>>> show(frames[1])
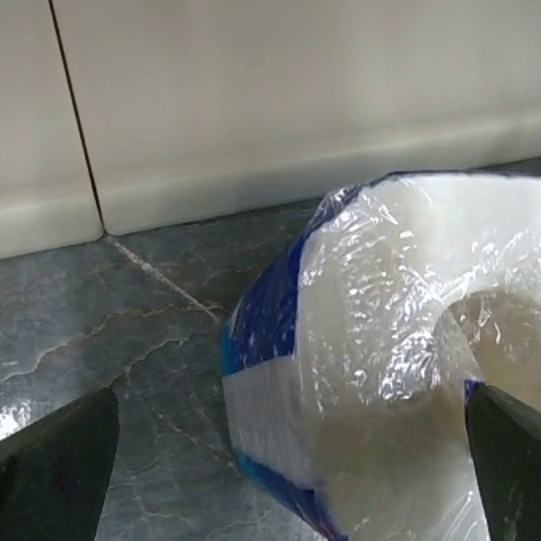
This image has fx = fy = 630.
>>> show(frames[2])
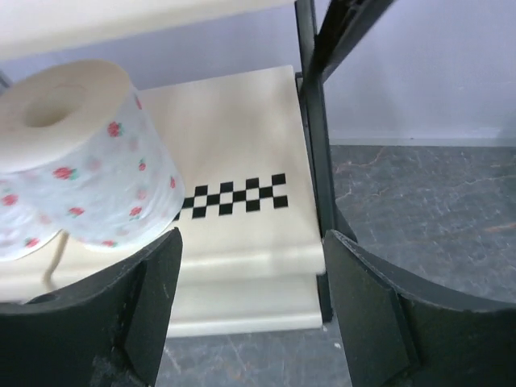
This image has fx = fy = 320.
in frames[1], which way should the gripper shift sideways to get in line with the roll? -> right
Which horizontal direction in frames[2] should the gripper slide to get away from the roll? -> right
